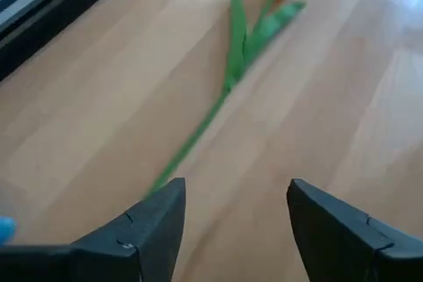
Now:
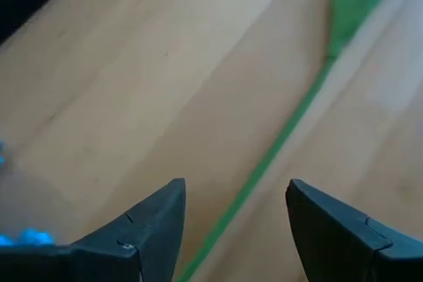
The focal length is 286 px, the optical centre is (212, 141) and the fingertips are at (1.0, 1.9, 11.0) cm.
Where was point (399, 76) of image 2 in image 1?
[276, 100]
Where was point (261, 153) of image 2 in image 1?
[173, 157]
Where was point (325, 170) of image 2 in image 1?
[222, 166]
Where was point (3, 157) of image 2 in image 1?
out of view
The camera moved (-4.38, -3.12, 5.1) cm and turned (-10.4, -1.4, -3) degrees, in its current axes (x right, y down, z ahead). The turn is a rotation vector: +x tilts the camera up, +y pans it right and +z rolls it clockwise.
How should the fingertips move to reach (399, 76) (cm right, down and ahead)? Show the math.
Match in image 1: (276, 100)
Lens distortion: small
With the camera's turn undone = (276, 100) rotated by (10.4, 1.4, 3) degrees = (290, 48)
Disparity in x = 290 − 399 = -109 px
Pixels from centre = 290 − 212 = 78 px
Depth = (focal length × move right − pixels from centre × move ahead) ÷ disparity = (286 × (-4.38) − 78 × 5.1) ÷ (-109) = (-1252.68 − 397.8) ÷ (-109) = -1650.48 ÷ (-109) = 15.1 cm
Right of the camera = (x − centre x) × depth ÷ focal length = (399 − 212) × 15.1 ÷ 286 = 9.9 cm
Down from the camera = (y − centre y) × depth ÷ focal length = (76 − 141) × 15.1 ÷ 286 = -3.4 cm
Offset = (right, down, depth) − fingertips = (9.9, -3.4, 15.1) − (1.0, 1.9, 11.0) = (8.9, -5.3, 4.1) cm
If I closed now, would that point be between the fingertips? no
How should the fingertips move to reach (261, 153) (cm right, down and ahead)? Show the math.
Match in image 1: (173, 157)
Lens distortion: small
With the camera's turn undone = (173, 157) rotated by (10.4, 1.4, 3) degrees = (180, 103)
Disparity in x = 180 − 261 = -81 px
Pixels from centre = 180 − 212 = -32 px
Depth = (focal length × move right − pixels from centre × move ahead) ÷ disparity = (286 × (-4.38) − (-32) × 5.1) ÷ (-81) = (-1252.68 − (-163.2)) ÷ (-81) = -1089.48 ÷ (-81) = 13.5 cm
Right of the camera = (x − centre x) × depth ÷ focal length = (261 − 212) × 13.5 ÷ 286 = 2.3 cm
Down from the camera = (y − centre y) × depth ÷ focal length = (153 − 141) × 13.5 ÷ 286 = 0.6 cm
Offset = (right, down, depth) − fingertips = (2.3, 0.6, 13.5) − (1.0, 1.9, 11.0) = (1.3, -1.3, 2.5) cm
If I closed now, would that point be between the fingertips? no
